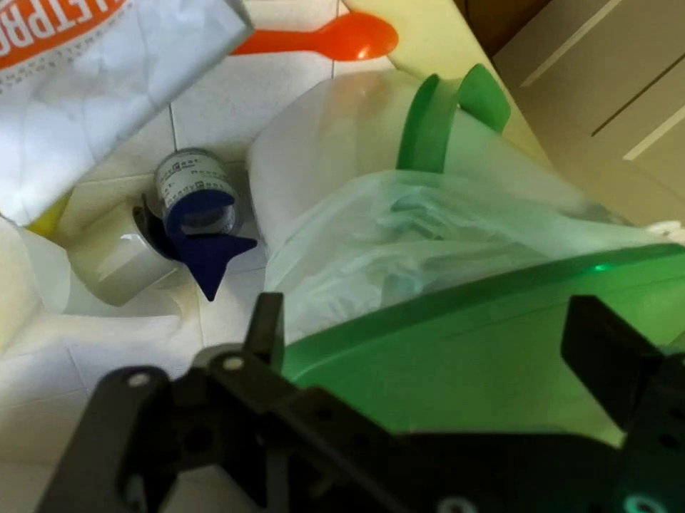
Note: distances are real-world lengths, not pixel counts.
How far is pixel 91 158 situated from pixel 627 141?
1204mm

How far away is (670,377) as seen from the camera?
112 mm

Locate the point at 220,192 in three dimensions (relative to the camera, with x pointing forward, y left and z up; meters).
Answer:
(0.316, 0.074, 0.039)

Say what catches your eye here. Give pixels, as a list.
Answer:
- liner (362, 264)

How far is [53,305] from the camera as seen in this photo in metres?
0.290

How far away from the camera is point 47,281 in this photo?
0.944ft

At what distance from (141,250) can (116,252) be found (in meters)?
0.015

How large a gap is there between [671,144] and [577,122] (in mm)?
204

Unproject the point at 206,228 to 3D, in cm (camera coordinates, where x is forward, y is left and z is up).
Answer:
(33.6, 8.8, 1.8)

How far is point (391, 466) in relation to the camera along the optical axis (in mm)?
77

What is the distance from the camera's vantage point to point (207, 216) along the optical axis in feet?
1.099

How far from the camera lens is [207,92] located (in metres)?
0.325

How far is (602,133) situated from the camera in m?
1.164

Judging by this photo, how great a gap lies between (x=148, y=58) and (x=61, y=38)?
0.124 ft

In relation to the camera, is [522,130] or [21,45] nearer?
[21,45]

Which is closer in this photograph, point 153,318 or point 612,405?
point 612,405

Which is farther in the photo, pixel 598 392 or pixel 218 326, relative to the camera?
pixel 218 326

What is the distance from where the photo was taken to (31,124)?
0.143 meters
